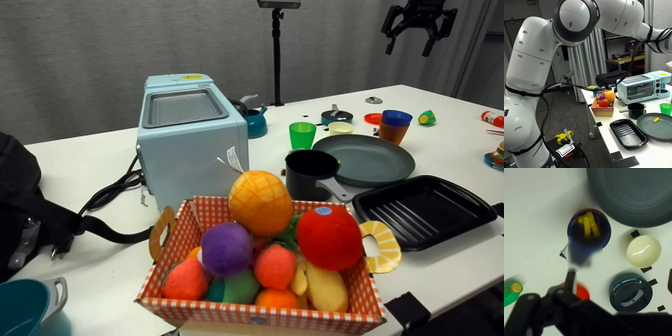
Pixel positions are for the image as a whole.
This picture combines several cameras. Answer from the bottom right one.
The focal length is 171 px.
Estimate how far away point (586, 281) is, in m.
0.453
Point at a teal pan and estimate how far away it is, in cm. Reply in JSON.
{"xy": [631, 294], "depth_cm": 44.5}
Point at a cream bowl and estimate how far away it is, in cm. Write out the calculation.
Location: (643, 252)
Opposite edges: (635, 266), (652, 236)
Size in pixels = √((652 - 635)² + (266 - 236)²) = 34 px
Physical size ≈ 8.2 cm
Distance = focal length · physical size / size in pixels = 171 · 8.2 / 34 = 41.2 cm
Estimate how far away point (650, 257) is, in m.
0.413
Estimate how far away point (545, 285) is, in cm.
44.8
